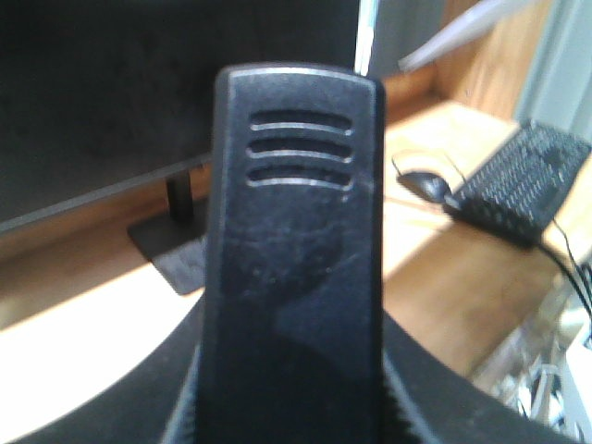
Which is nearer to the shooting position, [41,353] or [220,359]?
[220,359]

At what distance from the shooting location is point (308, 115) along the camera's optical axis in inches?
3.52

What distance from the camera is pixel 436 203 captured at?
773 mm

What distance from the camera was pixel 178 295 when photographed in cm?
61.5

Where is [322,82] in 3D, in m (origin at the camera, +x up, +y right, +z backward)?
(0.024, 0.008, -0.091)

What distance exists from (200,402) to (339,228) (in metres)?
0.038

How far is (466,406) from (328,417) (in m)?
0.020

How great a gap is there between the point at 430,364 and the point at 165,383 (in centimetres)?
4.5

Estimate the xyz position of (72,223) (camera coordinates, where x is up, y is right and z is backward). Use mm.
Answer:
(-31, -321, -708)

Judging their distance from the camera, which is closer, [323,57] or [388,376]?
[388,376]

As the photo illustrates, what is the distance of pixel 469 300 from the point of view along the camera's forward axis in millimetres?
597

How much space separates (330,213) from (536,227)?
69.5cm

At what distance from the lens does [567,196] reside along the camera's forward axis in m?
0.771

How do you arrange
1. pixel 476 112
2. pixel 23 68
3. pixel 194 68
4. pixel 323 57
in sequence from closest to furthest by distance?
pixel 23 68
pixel 194 68
pixel 323 57
pixel 476 112

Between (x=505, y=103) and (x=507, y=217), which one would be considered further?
(x=505, y=103)

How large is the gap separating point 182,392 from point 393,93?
44.22 inches

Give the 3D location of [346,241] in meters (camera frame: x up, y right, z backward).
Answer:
(-0.007, 0.012, -0.086)

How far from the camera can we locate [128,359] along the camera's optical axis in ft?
1.742

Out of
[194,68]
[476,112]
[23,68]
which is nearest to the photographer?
[23,68]

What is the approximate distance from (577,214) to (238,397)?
2.860 ft

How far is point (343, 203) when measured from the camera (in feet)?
0.287

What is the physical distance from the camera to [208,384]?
0.071m

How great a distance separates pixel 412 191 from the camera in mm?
806
